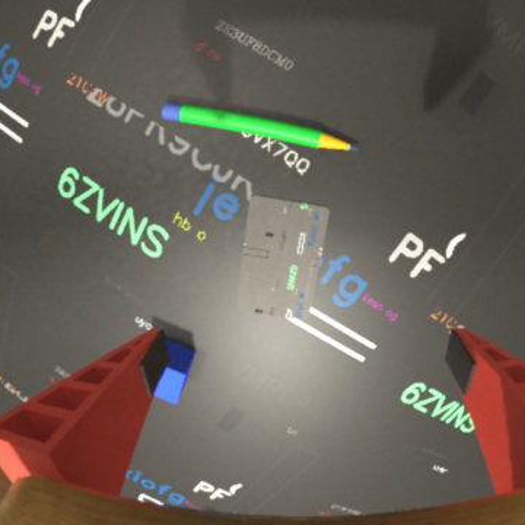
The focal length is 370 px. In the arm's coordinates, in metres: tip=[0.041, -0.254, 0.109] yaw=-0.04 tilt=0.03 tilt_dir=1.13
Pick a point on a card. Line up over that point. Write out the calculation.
Card: pixel (280, 257)
Going straight down, the gripper lands at: (304, 245)
Offset right in the image ≈ -0.018 m
Offset up in the image ≈ -0.008 m
Image right, in the arm's axes = (cos(yaw), sin(yaw)) = (cos(-0.04), sin(-0.04)) = (0.999, -0.040)
Image up, in the arm's axes = (-sin(yaw), cos(yaw)) = (0.040, 0.999)
Move = offset right × image right + offset up × image up = -0.018 × (0.999, -0.040) + (-0.008) × (0.040, 0.999) = (-0.018, -0.007) m
Goal = tip + move = (0.041, -0.254) + (-0.018, -0.007) = (0.023, -0.261) m
Length of the move = √((-0.018)² + (-0.007)²) = 0.019 m
Lined up already (within 0.02 m)? 0.019 < 0.02, so yes
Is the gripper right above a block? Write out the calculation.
Block: pixel (175, 372)
Going straight down, the gripper lands at: (304, 245)
Offset right in the image ≈ -0.097 m
Offset up in the image ≈ -0.086 m
Image right, in the arm's axes = (cos(yaw), sin(yaw)) = (cos(-0.04), sin(-0.04)) = (0.999, -0.040)
Image up, in the arm's axes = (-sin(yaw), cos(yaw)) = (0.040, 0.999)
Move = offset right × image right + offset up × image up = -0.097 × (0.999, -0.040) + (-0.086) × (0.040, 0.999) = (-0.100, -0.082) m
Goal = tip + move = (0.041, -0.254) + (-0.100, -0.082) = (-0.059, -0.336) m
Length of the move = √((-0.100)² + (-0.082)²) = 0.129 m
Lined up (within 0.02 m)? 0.129 ≥ 0.02, so no
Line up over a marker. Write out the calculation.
Marker: pixel (251, 126)
Going straight down, the gripper lands at: (304, 245)
Offset right in the image ≈ -0.033 m
Offset up in the image ≈ 0.082 m
Image right, in the arm's axes = (cos(yaw), sin(yaw)) = (cos(-0.04), sin(-0.04)) = (0.999, -0.040)
Image up, in the arm's axes = (-sin(yaw), cos(yaw)) = (0.040, 0.999)
Move = offset right × image right + offset up × image up = -0.033 × (0.999, -0.040) + 0.082 × (0.040, 0.999) = (-0.030, 0.083) m
Goal = tip + move = (0.041, -0.254) + (-0.030, 0.083) = (0.011, -0.171) m
Length of the move = √((-0.030)² + 0.083²) = 0.088 m
Lined up already (within 0.02 m)? 0.088 ≥ 0.02, so no
